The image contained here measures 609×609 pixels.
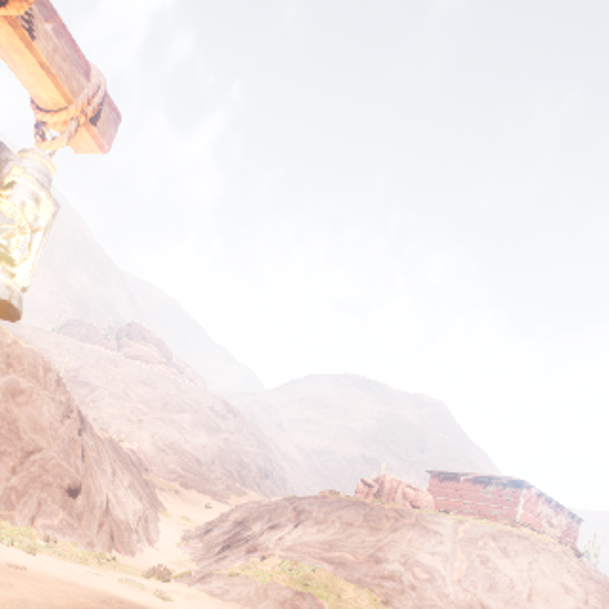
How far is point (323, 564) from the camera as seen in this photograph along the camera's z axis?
2801cm

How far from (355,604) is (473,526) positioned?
11.5m

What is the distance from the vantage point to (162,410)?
6329 centimetres

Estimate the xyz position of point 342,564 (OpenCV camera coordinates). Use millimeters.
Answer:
(1700, 12525, 28336)

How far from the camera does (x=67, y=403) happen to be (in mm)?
32355

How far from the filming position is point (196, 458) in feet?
198

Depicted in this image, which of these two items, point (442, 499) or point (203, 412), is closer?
point (442, 499)

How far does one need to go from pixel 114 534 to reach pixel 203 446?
114 feet

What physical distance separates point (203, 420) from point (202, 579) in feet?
140

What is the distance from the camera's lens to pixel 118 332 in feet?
249

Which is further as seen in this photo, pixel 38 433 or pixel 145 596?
pixel 38 433

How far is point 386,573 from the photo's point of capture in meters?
28.0

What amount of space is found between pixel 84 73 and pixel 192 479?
196ft

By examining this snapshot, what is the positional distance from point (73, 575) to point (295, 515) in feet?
63.6

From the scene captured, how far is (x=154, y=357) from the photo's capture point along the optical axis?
235 feet

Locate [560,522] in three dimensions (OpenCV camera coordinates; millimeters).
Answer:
(20086, 18041, 51611)

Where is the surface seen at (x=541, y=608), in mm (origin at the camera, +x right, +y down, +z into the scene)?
(10414, 13841, 28053)

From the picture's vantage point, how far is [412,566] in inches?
1132

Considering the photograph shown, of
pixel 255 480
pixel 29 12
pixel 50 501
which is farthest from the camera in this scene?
pixel 255 480

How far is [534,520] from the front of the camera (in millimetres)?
48643

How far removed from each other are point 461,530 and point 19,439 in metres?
23.0

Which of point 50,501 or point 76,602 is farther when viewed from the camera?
point 50,501

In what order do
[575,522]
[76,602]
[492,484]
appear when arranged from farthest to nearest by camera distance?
1. [575,522]
2. [492,484]
3. [76,602]
